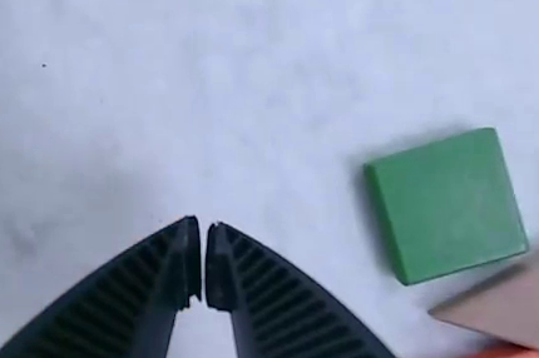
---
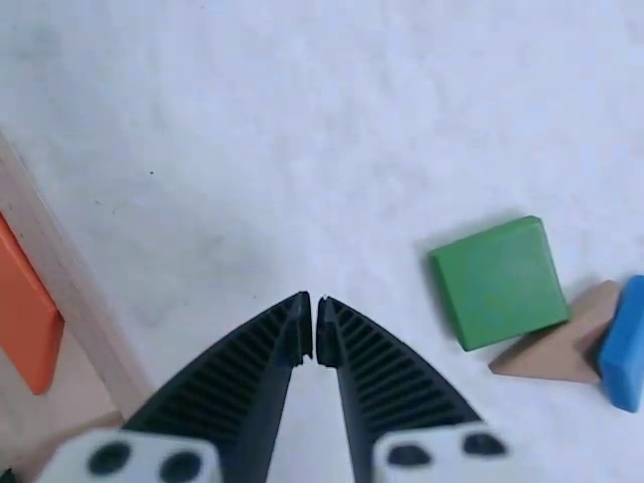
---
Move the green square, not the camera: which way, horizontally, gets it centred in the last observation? Left.
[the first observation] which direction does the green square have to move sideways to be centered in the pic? Left.
